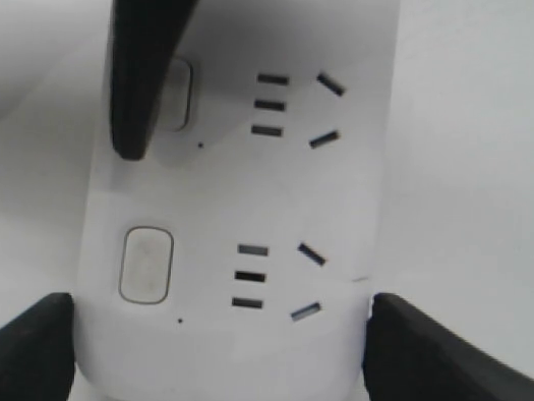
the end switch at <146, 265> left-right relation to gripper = Left.
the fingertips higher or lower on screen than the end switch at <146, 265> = Lower.
